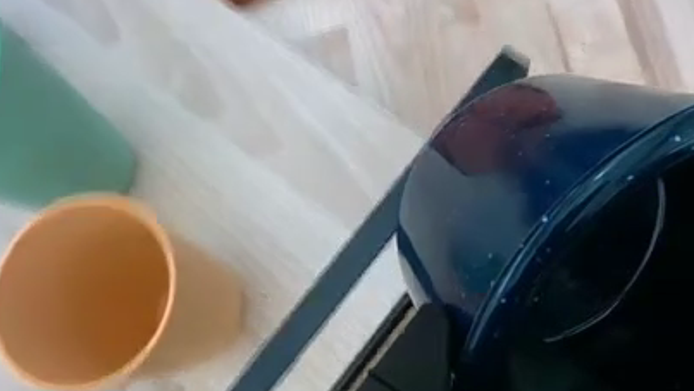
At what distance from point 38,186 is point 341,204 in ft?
0.506

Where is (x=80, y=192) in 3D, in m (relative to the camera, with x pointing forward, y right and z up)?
(0.323, -0.145, 0.001)

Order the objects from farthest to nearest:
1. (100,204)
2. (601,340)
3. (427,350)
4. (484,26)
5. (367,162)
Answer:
1. (484,26)
2. (367,162)
3. (100,204)
4. (601,340)
5. (427,350)

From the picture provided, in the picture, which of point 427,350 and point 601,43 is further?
point 601,43

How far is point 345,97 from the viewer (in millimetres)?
350

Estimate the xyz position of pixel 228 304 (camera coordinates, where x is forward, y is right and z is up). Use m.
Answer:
(0.292, -0.060, -0.056)

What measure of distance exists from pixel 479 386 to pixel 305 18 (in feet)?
1.266

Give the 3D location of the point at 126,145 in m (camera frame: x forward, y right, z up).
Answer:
(0.352, -0.130, 0.029)

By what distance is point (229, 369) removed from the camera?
1.019 feet

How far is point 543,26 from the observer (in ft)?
1.268

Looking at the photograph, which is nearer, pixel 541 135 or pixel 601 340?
pixel 541 135

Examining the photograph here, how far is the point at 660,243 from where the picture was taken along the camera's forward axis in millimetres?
146

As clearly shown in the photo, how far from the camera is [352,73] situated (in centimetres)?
40.6

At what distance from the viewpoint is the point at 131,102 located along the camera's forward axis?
0.383m

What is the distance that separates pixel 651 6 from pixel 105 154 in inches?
14.30

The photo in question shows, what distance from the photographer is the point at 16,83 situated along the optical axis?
25.2cm

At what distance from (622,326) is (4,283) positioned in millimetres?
233

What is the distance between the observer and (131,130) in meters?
0.376

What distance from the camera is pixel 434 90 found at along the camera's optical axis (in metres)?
0.388

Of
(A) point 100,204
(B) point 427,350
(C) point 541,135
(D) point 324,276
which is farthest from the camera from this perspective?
(A) point 100,204

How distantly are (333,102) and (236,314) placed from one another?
0.139 m

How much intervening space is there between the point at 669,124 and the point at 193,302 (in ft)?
0.687
